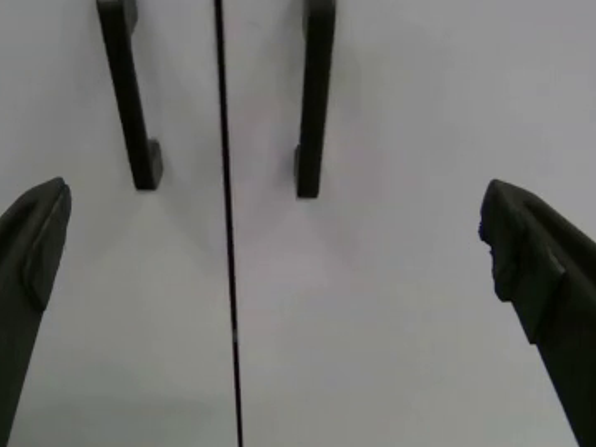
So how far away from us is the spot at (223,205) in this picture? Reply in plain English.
292 millimeters, roughly.
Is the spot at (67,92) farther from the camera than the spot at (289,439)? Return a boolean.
false
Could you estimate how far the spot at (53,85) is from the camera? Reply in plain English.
Its depth is about 253 millimeters.
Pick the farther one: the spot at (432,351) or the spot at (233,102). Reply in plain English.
The spot at (432,351) is deeper.
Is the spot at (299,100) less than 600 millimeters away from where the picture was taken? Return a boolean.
true
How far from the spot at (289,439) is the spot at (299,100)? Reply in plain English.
About 306 millimeters, straight-line.
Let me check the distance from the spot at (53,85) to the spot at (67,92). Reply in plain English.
About 7 millimeters, straight-line.
